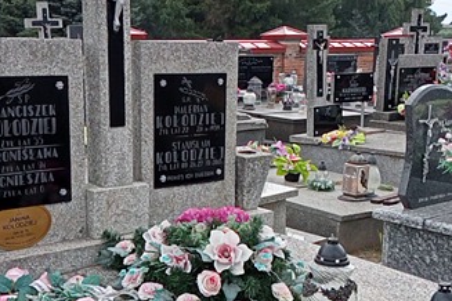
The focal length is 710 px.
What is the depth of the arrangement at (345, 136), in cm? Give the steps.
Opposite edges: (319, 138), (366, 138)
Physical size ≈ 37.7 cm
Size in the image = 366 − 319 = 47 px
Depth = focal length × physical size ÷ size in the image = 710 × 37.7 ÷ 47 = 569.5 cm
